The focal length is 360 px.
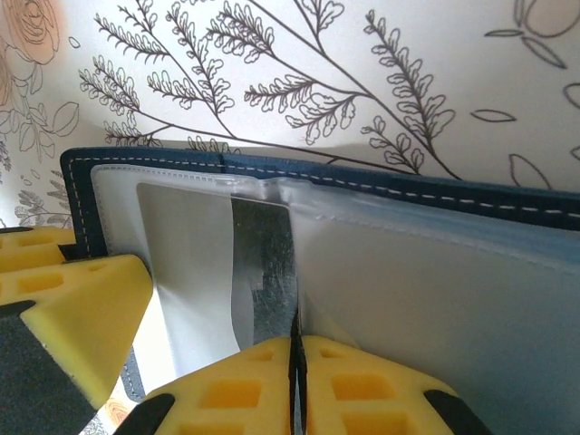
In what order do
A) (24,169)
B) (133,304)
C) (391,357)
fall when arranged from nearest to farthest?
1. (391,357)
2. (133,304)
3. (24,169)

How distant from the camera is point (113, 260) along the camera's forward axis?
107 millimetres

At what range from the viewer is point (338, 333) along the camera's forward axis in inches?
3.41

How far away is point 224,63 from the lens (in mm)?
81

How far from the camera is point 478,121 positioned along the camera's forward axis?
6.1cm

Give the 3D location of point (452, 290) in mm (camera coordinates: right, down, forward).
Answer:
(31, 14, 68)

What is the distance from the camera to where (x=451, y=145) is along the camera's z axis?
0.064 metres

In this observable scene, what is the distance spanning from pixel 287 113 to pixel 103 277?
68 millimetres

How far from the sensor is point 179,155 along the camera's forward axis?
9.5 cm

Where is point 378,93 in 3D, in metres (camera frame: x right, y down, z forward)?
(0.016, -0.024, 0.067)

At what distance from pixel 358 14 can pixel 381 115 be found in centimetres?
1.8

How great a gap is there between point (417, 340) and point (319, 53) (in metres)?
0.063

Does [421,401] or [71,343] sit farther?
[71,343]

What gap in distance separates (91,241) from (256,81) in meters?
0.079

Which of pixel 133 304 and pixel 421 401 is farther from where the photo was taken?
pixel 133 304

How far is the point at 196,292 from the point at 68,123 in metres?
0.072

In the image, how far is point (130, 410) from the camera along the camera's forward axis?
0.621ft

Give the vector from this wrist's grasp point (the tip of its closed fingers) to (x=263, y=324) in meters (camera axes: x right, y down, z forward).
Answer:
(-0.010, -0.005, 0.008)

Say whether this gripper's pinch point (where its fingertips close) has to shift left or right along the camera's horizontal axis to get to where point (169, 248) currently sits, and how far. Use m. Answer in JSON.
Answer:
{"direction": "left", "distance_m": 0.039}

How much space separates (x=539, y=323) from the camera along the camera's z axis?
6.2 cm

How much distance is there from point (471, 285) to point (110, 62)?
0.350ft

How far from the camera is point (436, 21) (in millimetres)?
58

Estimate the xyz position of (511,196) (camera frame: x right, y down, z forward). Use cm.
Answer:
(3.9, -0.4, 6.2)

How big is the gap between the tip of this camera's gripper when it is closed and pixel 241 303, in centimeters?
2.2

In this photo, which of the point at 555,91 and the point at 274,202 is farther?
the point at 274,202

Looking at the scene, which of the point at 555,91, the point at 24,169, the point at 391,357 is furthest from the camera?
the point at 24,169

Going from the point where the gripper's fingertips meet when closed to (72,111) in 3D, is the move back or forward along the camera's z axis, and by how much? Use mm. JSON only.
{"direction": "forward", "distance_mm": 21}
